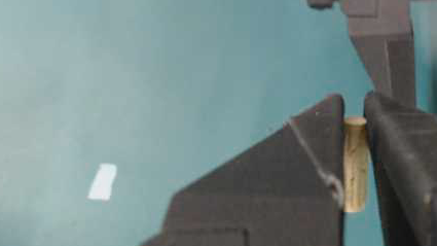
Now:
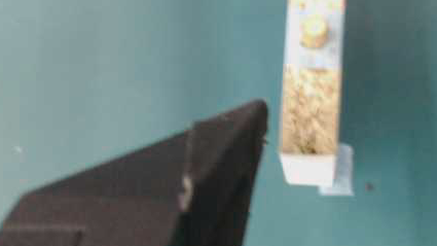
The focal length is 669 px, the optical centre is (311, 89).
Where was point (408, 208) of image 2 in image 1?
out of view
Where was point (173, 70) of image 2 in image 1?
out of view
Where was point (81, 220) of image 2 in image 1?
on the gripper
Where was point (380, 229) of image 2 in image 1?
out of view
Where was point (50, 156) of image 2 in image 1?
out of view
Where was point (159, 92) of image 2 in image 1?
out of view
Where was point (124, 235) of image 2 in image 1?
on the gripper
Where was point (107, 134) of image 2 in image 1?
out of view
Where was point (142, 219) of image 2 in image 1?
on the gripper
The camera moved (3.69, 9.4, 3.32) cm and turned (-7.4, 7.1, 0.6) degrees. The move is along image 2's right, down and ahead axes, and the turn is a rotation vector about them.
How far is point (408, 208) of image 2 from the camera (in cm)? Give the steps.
Same point in image 1: out of view, so can't triangulate
Depth by eye ≈ 23.5 cm
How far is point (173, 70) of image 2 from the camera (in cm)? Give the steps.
Same point in image 1: out of view, so can't triangulate
Depth by eye ≈ 26.4 cm
